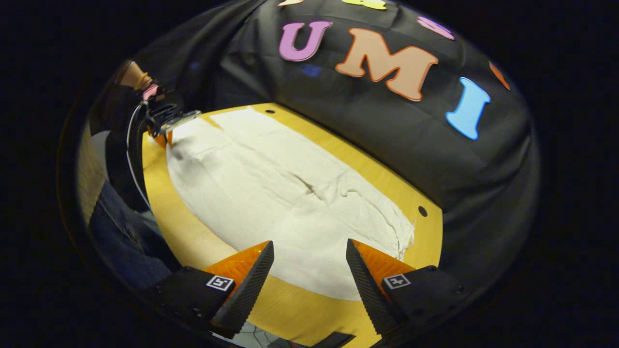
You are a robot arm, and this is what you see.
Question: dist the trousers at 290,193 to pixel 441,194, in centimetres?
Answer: Approximately 64.9 centimetres.

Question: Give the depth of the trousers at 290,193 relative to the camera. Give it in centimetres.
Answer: It's roughly 34.6 centimetres from the lens.

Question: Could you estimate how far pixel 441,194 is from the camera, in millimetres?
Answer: It's about 502 millimetres away.

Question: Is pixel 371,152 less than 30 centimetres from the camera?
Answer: No

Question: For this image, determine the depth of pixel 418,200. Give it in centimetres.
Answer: Looks like 51.0 centimetres.

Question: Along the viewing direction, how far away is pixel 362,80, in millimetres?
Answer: Roughly 457 millimetres.

